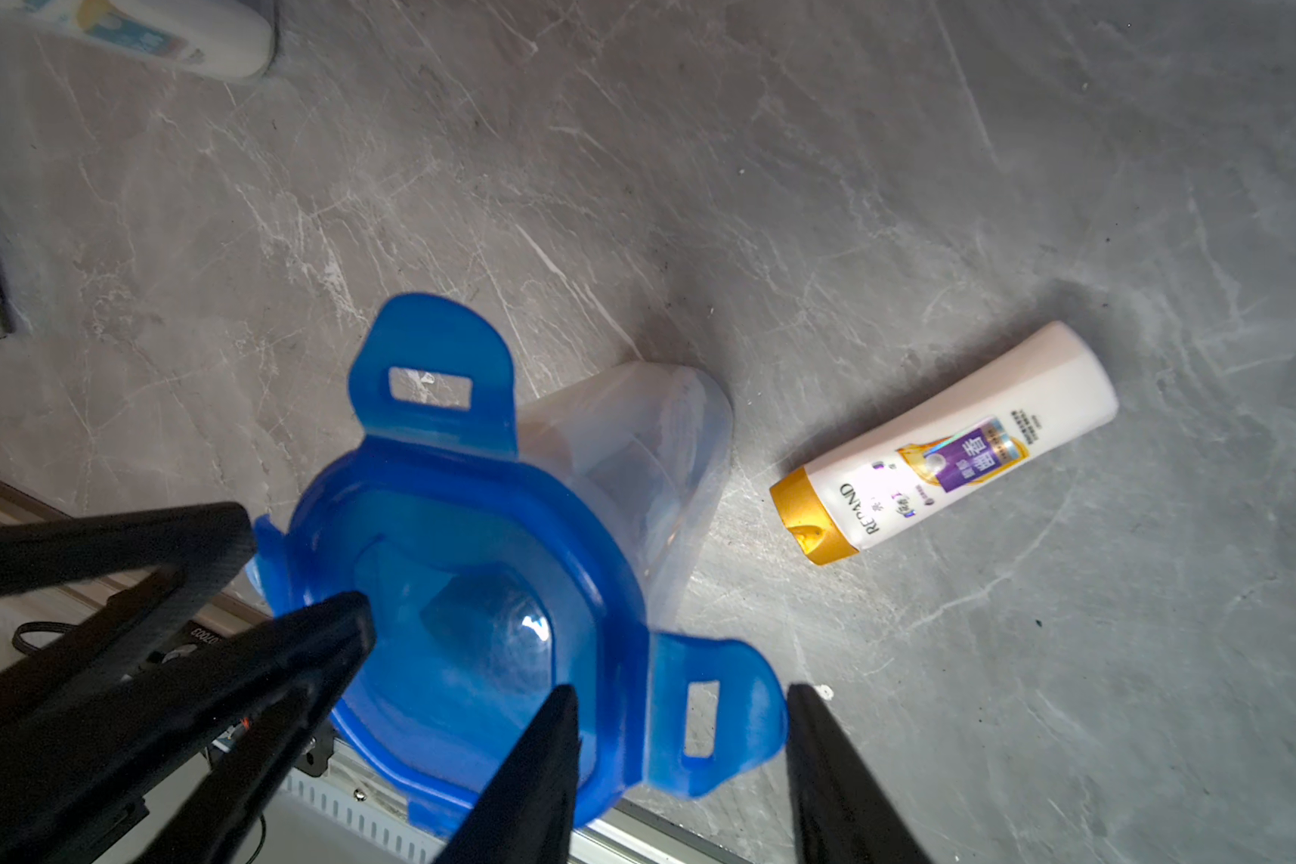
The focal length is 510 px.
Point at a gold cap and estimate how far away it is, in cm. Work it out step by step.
Location: (809, 522)
Endpoints: (783, 479), (835, 560)
Size in the image = √((835 − 783)² + (560 − 479)²) = 96 px
True size ≈ 3.8 cm
Depth = focal length × true size ÷ size in the image = 510 × 3.8 ÷ 96 = 20.2 cm
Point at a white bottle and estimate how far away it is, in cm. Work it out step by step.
Location: (1040, 397)
Endpoints: (920, 405), (970, 492)
Size in the image = √((970 − 920)² + (492 − 405)²) = 100 px
True size ≈ 3.5 cm
Depth = focal length × true size ÷ size in the image = 510 × 3.5 ÷ 100 = 17.9 cm
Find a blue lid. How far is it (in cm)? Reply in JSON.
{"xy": [492, 573], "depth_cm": 9.5}
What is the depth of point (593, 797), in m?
0.101
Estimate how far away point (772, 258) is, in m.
0.207
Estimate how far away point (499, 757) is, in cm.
10.9
